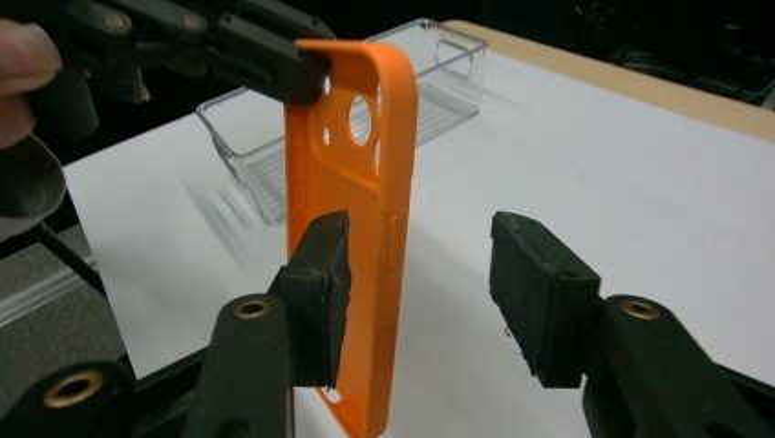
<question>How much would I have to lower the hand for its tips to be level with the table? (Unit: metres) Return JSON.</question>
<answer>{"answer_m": 0.145}</answer>
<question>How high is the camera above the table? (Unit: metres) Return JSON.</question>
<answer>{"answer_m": 0.231}</answer>
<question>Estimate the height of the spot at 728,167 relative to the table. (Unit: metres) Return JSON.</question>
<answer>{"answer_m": 0.000}</answer>
